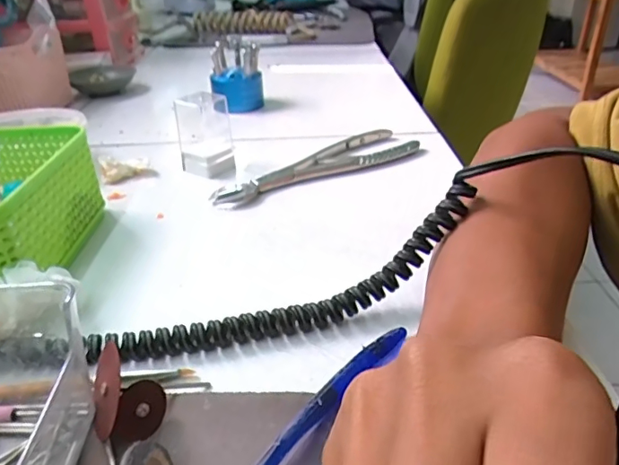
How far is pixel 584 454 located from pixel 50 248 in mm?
289

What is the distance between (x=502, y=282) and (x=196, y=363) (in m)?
0.145

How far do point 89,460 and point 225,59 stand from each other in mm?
478

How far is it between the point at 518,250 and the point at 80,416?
203 millimetres

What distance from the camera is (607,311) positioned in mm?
506

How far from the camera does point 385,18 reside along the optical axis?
83.85 inches

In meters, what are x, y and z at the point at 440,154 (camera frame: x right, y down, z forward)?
(0.118, -0.070, 0.456)

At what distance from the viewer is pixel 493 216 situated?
253mm

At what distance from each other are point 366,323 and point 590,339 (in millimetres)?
375

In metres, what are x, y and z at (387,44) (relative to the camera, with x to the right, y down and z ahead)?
(0.351, -0.849, 2.285)

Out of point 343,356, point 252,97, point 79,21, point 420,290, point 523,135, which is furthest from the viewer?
point 79,21

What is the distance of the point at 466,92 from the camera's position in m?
1.020

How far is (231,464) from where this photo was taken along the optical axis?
19.4cm

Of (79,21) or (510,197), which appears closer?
(510,197)

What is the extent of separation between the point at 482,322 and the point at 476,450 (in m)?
0.109

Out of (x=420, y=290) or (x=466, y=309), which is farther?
(x=420, y=290)

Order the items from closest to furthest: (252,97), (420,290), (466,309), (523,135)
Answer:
(466,309) → (420,290) → (523,135) → (252,97)

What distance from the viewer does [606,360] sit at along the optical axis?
52.3 cm

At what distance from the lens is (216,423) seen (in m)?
0.210

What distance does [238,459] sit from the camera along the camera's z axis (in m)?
0.196

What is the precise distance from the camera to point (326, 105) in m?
0.759

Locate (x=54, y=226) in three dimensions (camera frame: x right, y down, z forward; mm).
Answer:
(-151, -3, 299)

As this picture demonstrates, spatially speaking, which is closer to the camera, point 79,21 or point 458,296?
point 458,296
